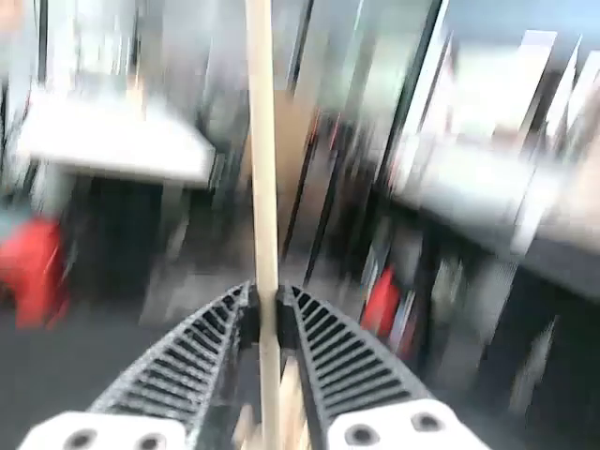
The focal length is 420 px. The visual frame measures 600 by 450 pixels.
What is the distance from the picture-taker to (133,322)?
594 millimetres

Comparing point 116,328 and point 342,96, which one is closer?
point 116,328

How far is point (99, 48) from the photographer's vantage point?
6.373ft

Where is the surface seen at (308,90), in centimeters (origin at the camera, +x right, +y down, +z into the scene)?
(8.9, -80.5, 267.4)

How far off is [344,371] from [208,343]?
0.105ft

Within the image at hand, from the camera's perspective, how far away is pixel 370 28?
253.6 centimetres

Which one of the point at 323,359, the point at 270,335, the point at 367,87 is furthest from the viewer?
the point at 367,87

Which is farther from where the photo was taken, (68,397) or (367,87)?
(367,87)

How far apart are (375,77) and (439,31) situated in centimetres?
40.7

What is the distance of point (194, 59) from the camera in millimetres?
2103

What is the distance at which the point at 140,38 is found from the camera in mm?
2004

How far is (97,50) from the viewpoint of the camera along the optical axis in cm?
193.9

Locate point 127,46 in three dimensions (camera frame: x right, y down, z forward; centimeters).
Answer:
(-78.0, -80.2, 199.0)

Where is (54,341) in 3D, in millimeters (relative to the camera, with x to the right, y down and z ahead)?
(-290, 149, 516)

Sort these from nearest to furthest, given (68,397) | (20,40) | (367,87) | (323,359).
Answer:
1. (323,359)
2. (68,397)
3. (20,40)
4. (367,87)

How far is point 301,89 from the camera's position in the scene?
2697 mm

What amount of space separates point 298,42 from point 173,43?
901 millimetres

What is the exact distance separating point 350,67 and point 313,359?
2.68 m

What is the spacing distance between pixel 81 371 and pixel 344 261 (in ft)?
6.20

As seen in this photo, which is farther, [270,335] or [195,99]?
[195,99]

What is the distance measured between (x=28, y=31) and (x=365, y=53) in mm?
1723

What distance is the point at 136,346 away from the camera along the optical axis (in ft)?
1.79

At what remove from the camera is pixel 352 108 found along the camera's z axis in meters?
2.58
